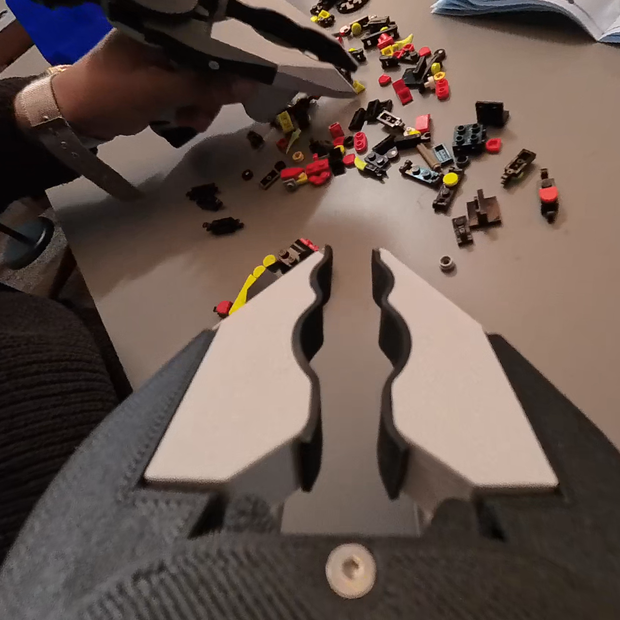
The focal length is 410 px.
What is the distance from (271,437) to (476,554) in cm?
3.6

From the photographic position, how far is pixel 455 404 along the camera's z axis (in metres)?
0.07

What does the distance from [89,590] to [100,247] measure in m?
0.33

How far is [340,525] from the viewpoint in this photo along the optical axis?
0.18m

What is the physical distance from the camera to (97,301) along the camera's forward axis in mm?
315

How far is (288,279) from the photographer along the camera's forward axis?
115 millimetres

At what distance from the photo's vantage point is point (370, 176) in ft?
0.82

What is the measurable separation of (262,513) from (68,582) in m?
0.03

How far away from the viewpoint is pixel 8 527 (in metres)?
0.18

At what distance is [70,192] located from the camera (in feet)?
1.33

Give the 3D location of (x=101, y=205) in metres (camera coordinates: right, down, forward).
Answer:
(-0.177, -0.093, 0.371)

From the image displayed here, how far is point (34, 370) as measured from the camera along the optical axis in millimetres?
230

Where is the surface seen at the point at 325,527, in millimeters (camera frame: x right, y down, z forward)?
(8, 92, 180)

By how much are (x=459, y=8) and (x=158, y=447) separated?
339mm

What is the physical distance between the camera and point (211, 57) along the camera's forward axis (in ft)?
0.76

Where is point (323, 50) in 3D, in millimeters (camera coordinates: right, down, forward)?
(11, -182, 275)
